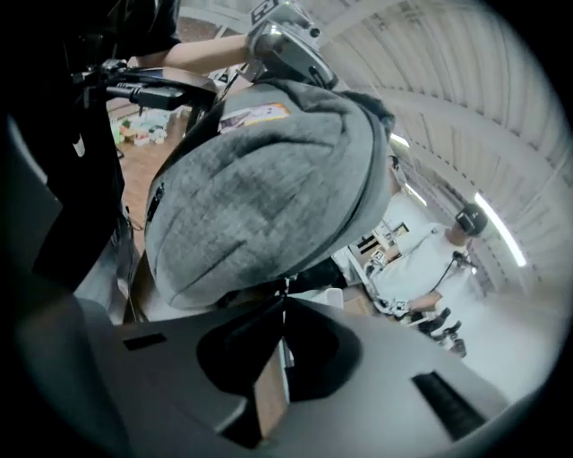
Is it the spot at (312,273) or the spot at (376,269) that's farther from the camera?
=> The spot at (376,269).
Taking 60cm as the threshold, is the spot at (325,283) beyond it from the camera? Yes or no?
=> No.
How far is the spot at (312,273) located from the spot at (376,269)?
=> 62.0cm.
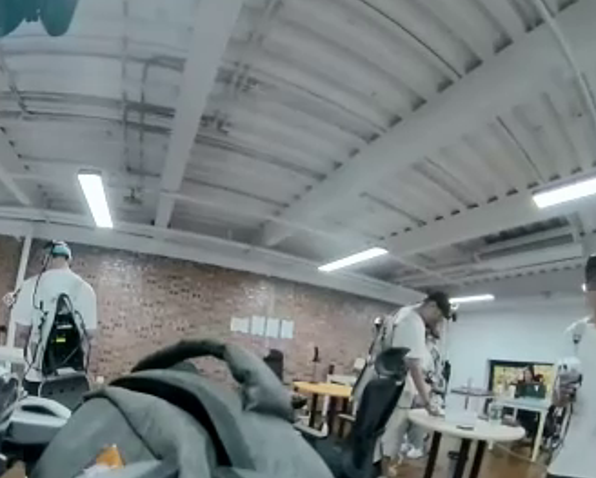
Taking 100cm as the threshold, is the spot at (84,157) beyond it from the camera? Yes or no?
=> Yes.
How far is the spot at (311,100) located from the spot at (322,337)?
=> 386.1cm.
